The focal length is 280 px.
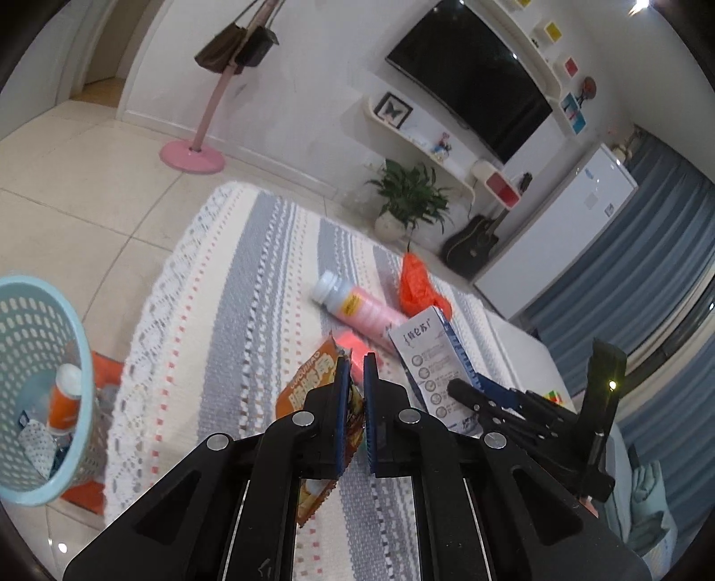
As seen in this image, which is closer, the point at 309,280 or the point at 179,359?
the point at 179,359

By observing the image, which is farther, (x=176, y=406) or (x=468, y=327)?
(x=468, y=327)

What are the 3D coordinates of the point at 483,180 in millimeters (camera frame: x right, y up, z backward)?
(818, 754, -1547)

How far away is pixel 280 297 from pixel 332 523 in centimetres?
24.4

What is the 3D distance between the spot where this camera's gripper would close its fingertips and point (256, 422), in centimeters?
13.0

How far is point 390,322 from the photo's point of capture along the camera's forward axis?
1.085 feet

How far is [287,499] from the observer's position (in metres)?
0.047

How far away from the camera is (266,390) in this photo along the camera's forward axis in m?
0.227

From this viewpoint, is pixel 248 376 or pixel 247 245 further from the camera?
pixel 247 245

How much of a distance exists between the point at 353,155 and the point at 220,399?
62.01 inches

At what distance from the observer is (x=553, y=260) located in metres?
1.720

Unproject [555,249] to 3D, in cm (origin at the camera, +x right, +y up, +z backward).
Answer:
(150.8, 35.7, -168.7)

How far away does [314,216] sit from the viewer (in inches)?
18.51

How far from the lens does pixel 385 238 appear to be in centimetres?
162.7

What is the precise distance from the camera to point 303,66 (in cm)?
103.5

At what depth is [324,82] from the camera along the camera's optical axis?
3.705 feet

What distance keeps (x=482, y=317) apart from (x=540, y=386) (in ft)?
0.969

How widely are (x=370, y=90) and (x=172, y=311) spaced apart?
151.9 cm

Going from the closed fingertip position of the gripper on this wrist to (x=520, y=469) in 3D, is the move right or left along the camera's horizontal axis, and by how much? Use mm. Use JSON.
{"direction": "right", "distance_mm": 42}

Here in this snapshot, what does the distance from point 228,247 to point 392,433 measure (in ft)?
1.003

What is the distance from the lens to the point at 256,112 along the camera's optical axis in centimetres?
117.6

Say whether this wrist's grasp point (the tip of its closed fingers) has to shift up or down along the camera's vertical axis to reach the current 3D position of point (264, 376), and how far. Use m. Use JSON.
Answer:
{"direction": "down", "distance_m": 0.039}

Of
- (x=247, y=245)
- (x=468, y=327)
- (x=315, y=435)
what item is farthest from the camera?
(x=468, y=327)

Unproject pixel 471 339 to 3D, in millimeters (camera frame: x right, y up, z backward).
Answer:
(241, -91, -546)

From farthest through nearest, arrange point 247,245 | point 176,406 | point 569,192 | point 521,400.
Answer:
point 569,192
point 247,245
point 521,400
point 176,406

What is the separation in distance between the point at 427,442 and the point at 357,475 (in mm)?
199

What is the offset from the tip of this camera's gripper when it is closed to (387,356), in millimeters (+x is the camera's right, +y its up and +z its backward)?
(37, -40, -208)
